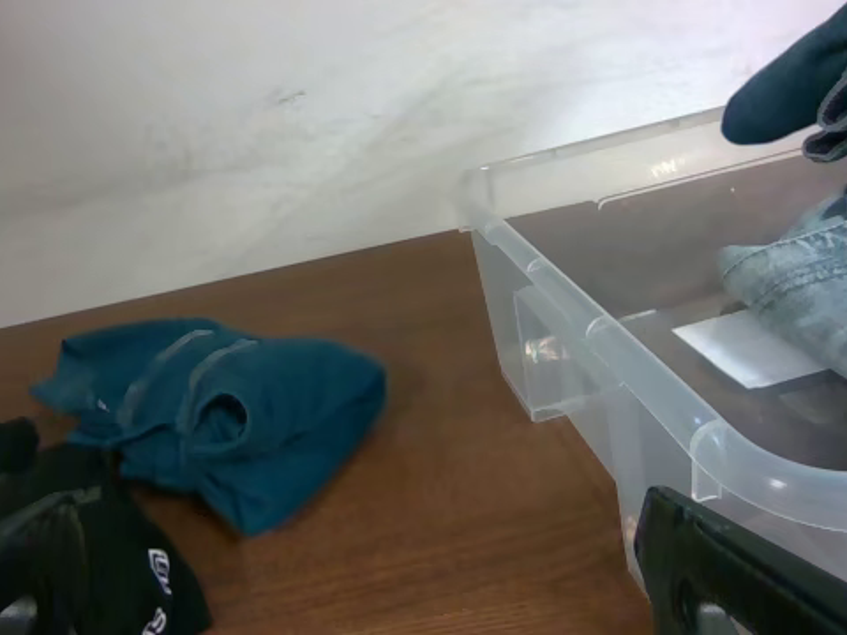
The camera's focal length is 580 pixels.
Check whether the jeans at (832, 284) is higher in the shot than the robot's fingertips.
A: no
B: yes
B: yes
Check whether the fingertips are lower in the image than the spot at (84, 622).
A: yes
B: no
B: no
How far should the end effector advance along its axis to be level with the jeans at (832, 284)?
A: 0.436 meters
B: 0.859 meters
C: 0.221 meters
C: 0.221 meters
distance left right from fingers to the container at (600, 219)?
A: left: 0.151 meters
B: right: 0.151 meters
B: right: 0.151 meters
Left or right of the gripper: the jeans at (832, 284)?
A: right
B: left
A: right
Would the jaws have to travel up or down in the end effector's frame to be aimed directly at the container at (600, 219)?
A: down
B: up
A: down
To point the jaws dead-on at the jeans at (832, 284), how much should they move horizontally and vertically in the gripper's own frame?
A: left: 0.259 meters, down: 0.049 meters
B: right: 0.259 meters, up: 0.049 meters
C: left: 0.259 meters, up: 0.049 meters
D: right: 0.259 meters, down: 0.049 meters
D: right: 0.259 meters, down: 0.049 meters
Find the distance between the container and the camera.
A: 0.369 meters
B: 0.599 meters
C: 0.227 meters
A: 0.369 meters
